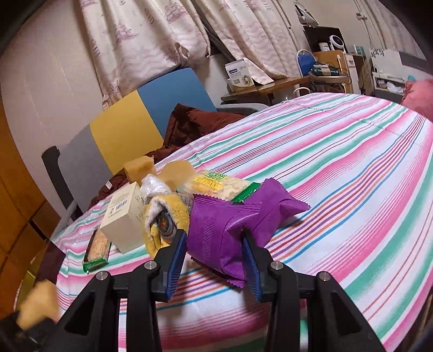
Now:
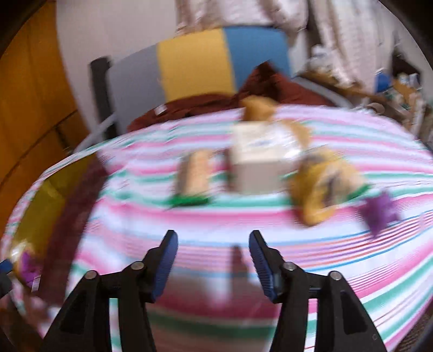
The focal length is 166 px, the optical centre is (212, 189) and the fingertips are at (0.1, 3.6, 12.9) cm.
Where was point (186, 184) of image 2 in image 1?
[88, 255]
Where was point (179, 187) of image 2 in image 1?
[85, 258]
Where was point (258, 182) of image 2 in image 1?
[126, 238]
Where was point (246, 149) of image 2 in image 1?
[109, 215]
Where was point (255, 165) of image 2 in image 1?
[113, 227]
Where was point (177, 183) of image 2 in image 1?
[86, 255]
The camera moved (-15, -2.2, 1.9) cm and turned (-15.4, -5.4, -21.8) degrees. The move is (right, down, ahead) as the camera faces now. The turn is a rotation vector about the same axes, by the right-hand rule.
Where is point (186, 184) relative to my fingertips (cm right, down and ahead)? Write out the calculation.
Same point in image 1: (88, 255)
Lens distortion: too large to triangulate
Depth by eye ≈ 19.1 cm
Right of the camera = (x − centre x) × depth / focal length = (186 − 212) × 19.1 / 166 = -3.0 cm
Down from the camera = (y − centre y) × depth / focal length = (184 − 189) × 19.1 / 166 = -0.6 cm
From the fingertips = (right, down, depth) − fingertips = (-3.0, -0.6, 19.1) − (0.1, 3.6, 12.9) = (-3.1, -4.2, 6.2) cm
If I closed now, would that point be between the fingertips? no
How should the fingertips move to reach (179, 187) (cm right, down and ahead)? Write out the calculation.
Same point in image 1: (85, 258)
Lens distortion: too large to triangulate
Depth by eye ≈ 19.2 cm
Right of the camera ≈ -3.9 cm
Down from the camera ≈ -0.1 cm
From the fingertips = (right, down, depth) − fingertips = (-3.9, -0.1, 19.2) − (0.1, 3.6, 12.9) = (-4.0, -3.7, 6.3) cm
If I closed now, would that point be between the fingertips? no
